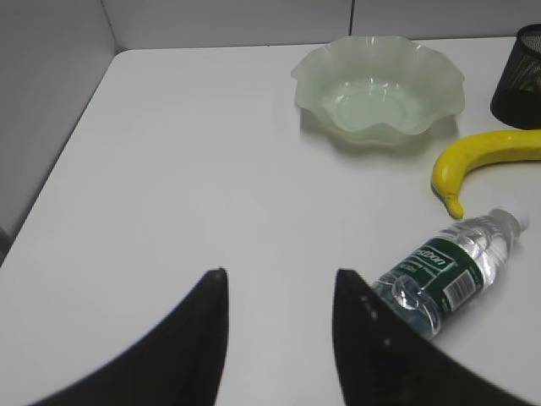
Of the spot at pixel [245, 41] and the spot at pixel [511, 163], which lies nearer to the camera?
spot at pixel [511, 163]

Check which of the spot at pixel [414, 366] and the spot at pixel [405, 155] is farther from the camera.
spot at pixel [405, 155]

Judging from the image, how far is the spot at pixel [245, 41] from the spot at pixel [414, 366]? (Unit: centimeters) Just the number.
68.3

